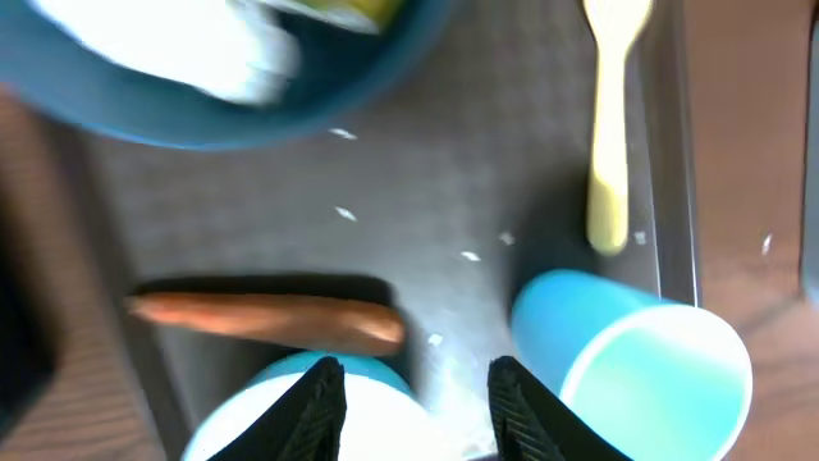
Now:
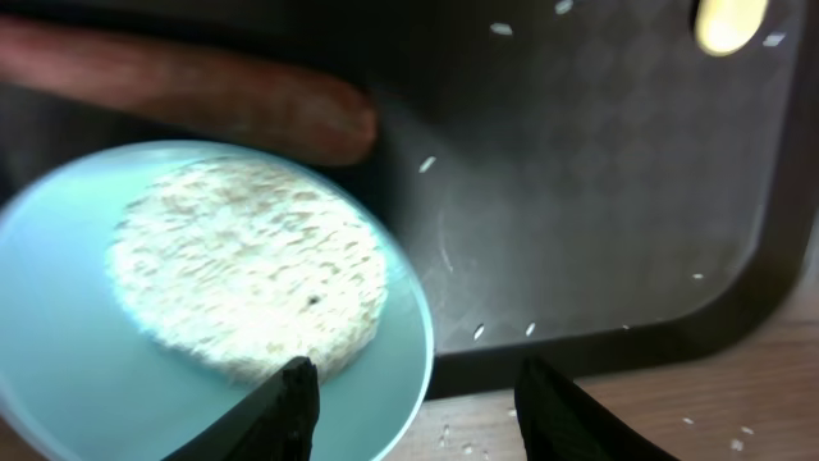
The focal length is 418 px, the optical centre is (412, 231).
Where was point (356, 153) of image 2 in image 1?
[394, 348]
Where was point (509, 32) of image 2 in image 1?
[476, 259]
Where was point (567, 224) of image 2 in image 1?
hidden
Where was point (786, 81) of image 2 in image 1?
[652, 261]
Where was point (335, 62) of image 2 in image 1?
[375, 289]
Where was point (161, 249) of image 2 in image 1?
hidden
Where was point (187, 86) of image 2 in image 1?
[298, 327]
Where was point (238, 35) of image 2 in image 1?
[318, 282]
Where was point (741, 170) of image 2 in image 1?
hidden
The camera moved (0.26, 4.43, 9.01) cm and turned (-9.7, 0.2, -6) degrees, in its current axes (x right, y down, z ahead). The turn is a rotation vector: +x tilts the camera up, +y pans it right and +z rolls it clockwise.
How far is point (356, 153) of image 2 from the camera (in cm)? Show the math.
Match in image 1: (394, 348)
Lens distortion: small
Without the rotation = (394, 348) rotated by (9.7, -0.2, 6) degrees = (385, 272)
Shift in y = 272 − 153 = 119 px
Pixels from centre = 272 − 231 = 41 px
Depth = (focal length × move down − pixels from centre × move ahead) ÷ shift = (418 × 4.43 − 41 × 9.01) ÷ 119 = (1851.74 − 369.41) ÷ 119 = 1482.33 ÷ 119 = 12.5 cm
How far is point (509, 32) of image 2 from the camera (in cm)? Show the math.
Match in image 1: (476, 259)
Lens distortion: small
Without the rotation = (476, 259) rotated by (9.7, -0.2, 6) degrees = (475, 195)
Shift in y = 195 − 32 = 163 px
Pixels from centre = 195 − 231 = -36 px
Depth = (focal length × move down − pixels from centre × move ahead) ÷ shift = (418 × 4.43 − (-36) × 9.01) ÷ 163 = (1851.74 − (-324.36)) ÷ 163 = 2176.1 ÷ 163 = 13.4 cm
